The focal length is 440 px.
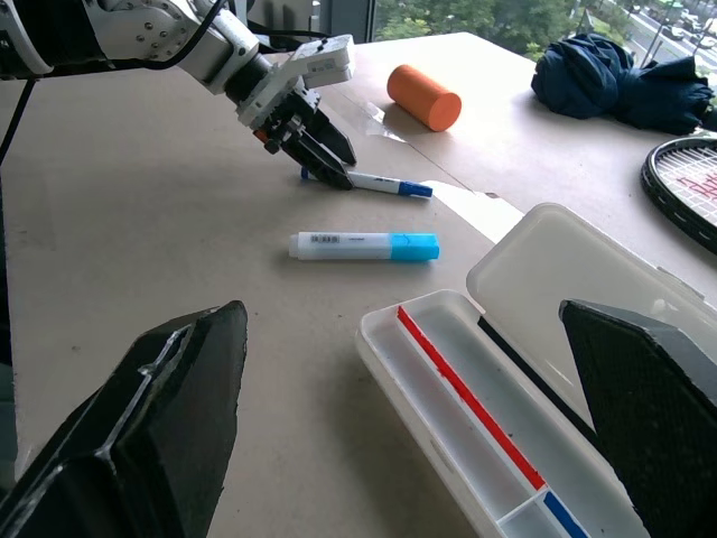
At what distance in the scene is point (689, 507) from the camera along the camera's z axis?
6.2cm

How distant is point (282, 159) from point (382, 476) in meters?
0.326

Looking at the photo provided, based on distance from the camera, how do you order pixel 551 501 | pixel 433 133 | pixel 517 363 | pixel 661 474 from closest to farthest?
pixel 661 474
pixel 551 501
pixel 517 363
pixel 433 133

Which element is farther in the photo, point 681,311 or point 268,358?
point 268,358

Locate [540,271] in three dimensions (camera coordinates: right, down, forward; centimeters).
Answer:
(11.7, 0.1, 27.8)

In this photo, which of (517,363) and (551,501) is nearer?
(551,501)

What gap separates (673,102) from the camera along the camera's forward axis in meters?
0.544

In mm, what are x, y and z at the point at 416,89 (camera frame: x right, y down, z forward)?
(70, -203, 495)

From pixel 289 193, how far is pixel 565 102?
0.398 meters

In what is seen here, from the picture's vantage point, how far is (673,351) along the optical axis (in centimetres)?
6.9

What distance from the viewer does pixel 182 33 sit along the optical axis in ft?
1.066

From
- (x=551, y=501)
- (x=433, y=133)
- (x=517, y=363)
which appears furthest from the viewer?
(x=433, y=133)

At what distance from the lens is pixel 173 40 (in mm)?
325

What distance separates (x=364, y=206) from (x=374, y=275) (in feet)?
0.292

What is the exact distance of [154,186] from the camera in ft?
1.327

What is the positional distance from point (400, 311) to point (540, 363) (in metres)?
0.090

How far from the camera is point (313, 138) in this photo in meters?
0.390

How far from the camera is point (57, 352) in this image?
27.6 centimetres

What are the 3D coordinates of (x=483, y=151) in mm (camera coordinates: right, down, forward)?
(145, -133, 496)

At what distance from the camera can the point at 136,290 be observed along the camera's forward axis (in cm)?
31.5

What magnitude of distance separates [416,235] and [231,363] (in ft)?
0.904

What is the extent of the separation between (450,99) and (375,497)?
422mm

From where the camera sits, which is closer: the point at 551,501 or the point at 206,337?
the point at 206,337
